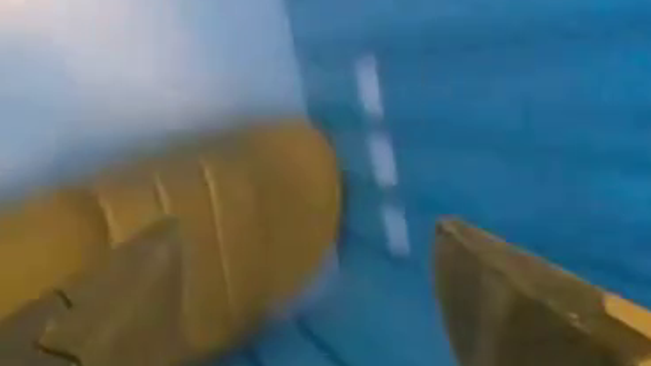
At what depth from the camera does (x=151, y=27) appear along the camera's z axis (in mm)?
252

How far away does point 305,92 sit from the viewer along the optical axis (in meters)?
0.290

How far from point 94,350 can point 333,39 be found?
204mm

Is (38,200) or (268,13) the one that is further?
(268,13)

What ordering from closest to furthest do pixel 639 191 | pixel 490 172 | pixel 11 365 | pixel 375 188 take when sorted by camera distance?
1. pixel 11 365
2. pixel 639 191
3. pixel 490 172
4. pixel 375 188

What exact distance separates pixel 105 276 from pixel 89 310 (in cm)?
1.0

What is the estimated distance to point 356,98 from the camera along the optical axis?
249 mm

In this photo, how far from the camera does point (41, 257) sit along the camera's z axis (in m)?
0.201

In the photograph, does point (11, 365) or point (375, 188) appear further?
point (375, 188)

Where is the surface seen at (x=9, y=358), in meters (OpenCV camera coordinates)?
(-0.033, 0.018, 0.056)

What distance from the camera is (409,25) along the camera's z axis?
204 mm

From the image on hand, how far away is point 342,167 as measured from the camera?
279 millimetres

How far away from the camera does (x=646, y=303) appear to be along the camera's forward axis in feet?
0.525

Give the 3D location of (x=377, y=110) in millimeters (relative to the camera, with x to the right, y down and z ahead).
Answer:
(21, -30, 239)

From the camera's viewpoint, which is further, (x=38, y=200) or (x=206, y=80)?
(x=206, y=80)

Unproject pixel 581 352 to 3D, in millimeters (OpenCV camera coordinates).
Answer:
(28, 19, 69)

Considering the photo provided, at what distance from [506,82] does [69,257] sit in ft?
0.529

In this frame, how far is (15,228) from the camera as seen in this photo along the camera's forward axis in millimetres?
199

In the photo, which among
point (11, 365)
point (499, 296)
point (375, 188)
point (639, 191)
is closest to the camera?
point (11, 365)

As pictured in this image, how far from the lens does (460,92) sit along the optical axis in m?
0.194

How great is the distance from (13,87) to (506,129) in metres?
0.196

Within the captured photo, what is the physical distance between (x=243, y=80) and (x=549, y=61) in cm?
15.4

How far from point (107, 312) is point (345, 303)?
217 mm
